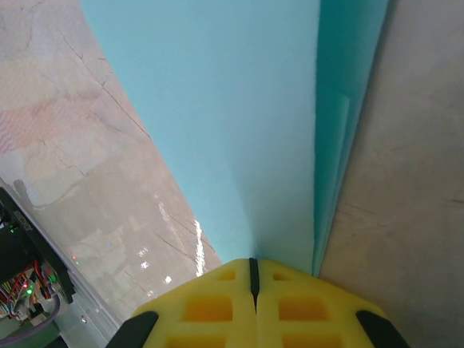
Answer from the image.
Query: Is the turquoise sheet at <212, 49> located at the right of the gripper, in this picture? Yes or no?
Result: no
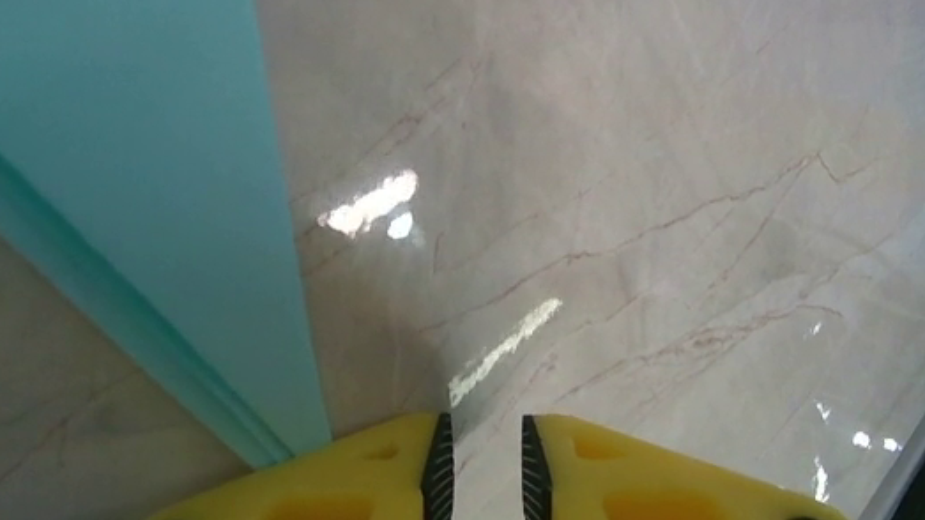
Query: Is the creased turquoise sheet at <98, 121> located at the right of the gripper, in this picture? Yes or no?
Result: no
